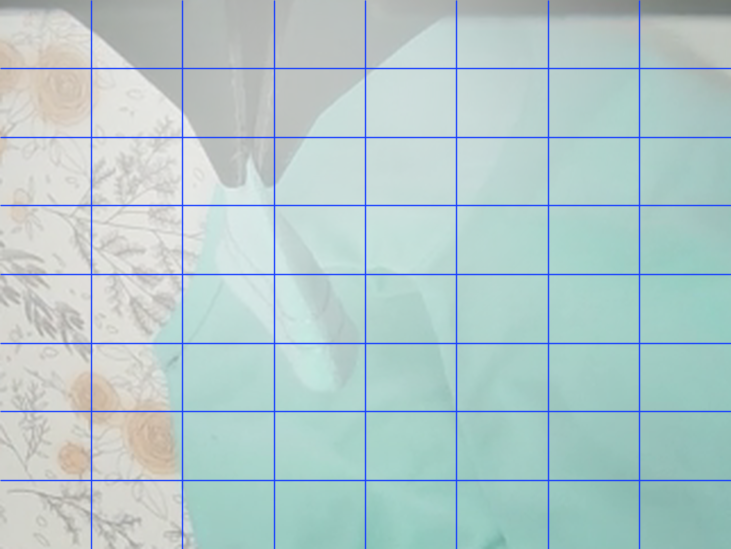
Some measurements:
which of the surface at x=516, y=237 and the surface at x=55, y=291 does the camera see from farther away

It would be the surface at x=55, y=291.

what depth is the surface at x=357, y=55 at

It's 0.091 m away.

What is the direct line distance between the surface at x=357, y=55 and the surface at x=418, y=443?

Straight line: 0.328 m.

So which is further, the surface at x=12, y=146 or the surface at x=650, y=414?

It would be the surface at x=12, y=146.

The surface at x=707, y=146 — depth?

The camera is 0.322 m from the surface at x=707, y=146.

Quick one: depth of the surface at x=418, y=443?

Approximately 0.403 m.

